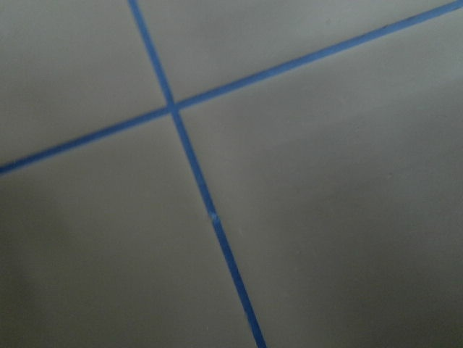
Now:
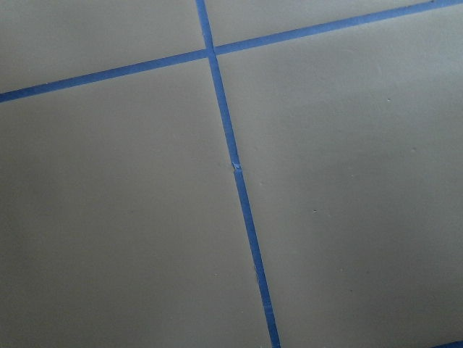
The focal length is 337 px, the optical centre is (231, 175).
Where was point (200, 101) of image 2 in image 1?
[168, 158]
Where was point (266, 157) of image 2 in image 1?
[242, 204]
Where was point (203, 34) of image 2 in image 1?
[163, 91]
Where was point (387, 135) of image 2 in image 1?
[360, 165]
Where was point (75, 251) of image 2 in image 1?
[64, 324]
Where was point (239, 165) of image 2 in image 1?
[216, 215]
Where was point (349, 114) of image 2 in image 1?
[319, 150]
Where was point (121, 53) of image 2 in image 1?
[84, 121]
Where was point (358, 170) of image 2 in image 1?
[336, 203]
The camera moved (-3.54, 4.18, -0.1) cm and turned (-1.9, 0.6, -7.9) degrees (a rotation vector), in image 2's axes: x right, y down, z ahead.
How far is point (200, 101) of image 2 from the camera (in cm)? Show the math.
In image 1: (168, 158)
Lens distortion: small
Corrected for the turn = (168, 158) rotated by (1.9, -0.6, 7.9) degrees = (168, 138)
Parallax in y = 138 - 101 = 37 px
Pixels from centre = 138 - 175 = -37 px
Depth = (focal length · move down - pixels from centre · move ahead) / parallax = (337 · 4.18 - (-37) · (-0.1)) / 37 = (1408.66 - 3.7) / 37 = 1404.96 / 37 = 38.0 cm
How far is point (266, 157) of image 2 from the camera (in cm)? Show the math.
In image 1: (242, 204)
Lens distortion: small
Corrected for the turn = (242, 204) rotated by (1.9, -0.6, 7.9) degrees = (235, 194)
Parallax in y = 194 - 157 = 37 px
Pixels from centre = 194 - 175 = 19 px
Depth = (focal length · move down - pixels from centre · move ahead) / parallax = (337 · 4.18 - 19 · (-0.1)) / 37 = (1408.66 - (-1.9)) / 37 = 1410.56 / 37 = 38.1 cm
